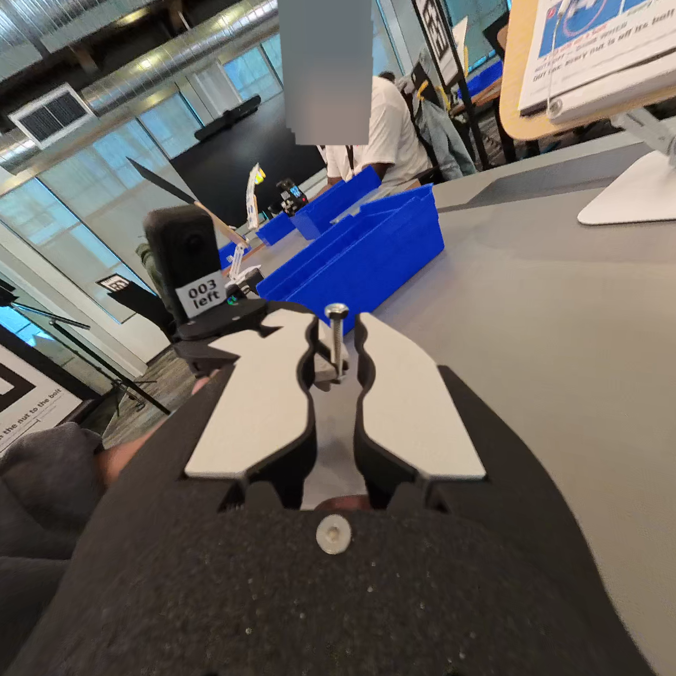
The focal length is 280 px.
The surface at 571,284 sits 27 cm from the camera.
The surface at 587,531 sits 14 cm from the camera.
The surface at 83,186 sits 396 cm from the camera.
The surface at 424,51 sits 109 cm from the camera.
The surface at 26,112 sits 295 cm from the camera.
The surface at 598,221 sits 31 cm from the camera.
